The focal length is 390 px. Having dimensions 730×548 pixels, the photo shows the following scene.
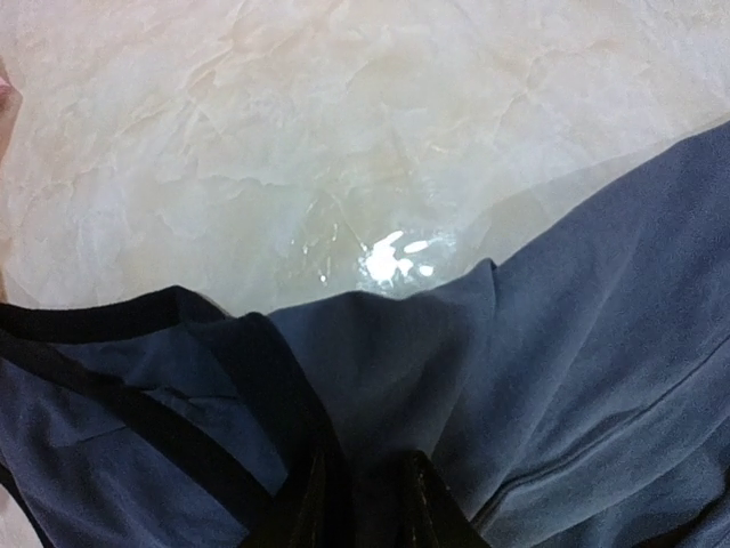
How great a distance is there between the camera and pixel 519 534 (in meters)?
0.10

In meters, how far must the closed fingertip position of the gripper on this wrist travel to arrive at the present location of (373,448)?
0.008

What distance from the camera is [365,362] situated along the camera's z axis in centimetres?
11.6

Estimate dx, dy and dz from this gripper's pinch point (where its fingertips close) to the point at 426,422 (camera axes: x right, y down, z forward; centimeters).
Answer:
(1.8, -0.8, 1.3)

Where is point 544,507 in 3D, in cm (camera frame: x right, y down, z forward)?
(6.2, 8.1, 10.4)

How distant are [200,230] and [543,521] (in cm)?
16.2

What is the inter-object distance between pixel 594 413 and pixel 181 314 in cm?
14.8

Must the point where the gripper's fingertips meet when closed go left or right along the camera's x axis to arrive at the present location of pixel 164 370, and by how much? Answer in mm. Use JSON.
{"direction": "left", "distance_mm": 73}

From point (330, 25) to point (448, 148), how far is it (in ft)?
0.25

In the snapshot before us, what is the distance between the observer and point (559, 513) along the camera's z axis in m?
0.10

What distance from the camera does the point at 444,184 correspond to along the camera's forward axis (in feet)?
0.44

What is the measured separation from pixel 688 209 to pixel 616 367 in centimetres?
7.4

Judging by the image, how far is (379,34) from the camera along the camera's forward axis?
14.1 centimetres

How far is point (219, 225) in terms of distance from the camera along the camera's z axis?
0.14 m

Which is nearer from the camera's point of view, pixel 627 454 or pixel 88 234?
pixel 627 454

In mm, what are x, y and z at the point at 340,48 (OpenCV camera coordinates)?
(-9, -89, 141)

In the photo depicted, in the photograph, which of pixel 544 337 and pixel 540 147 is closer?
pixel 544 337

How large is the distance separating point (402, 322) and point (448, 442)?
41 millimetres

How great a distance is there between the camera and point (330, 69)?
0.460ft

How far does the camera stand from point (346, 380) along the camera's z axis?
0.11 meters

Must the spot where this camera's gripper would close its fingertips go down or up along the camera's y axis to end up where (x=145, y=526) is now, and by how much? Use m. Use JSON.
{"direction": "down", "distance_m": 0.052}

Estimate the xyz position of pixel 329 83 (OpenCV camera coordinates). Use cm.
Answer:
(-1.3, -7.2, 14.0)

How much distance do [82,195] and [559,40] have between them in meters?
0.22

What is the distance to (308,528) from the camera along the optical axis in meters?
0.06
